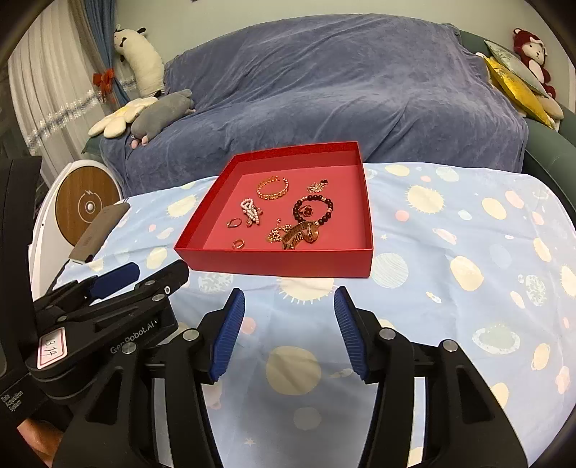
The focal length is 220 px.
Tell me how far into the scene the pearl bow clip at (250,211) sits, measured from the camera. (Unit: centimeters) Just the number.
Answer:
33.4
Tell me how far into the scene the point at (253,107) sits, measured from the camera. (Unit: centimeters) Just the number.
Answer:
85.3
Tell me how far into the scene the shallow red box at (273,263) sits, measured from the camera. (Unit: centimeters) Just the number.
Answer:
23.8
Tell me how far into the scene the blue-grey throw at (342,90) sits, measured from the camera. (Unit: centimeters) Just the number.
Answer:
79.1
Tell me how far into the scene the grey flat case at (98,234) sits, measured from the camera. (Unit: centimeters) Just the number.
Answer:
41.1
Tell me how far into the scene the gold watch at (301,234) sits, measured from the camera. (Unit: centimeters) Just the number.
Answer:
28.8
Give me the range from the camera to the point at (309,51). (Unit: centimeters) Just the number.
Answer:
86.2
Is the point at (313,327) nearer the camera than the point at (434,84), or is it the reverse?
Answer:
point at (313,327)
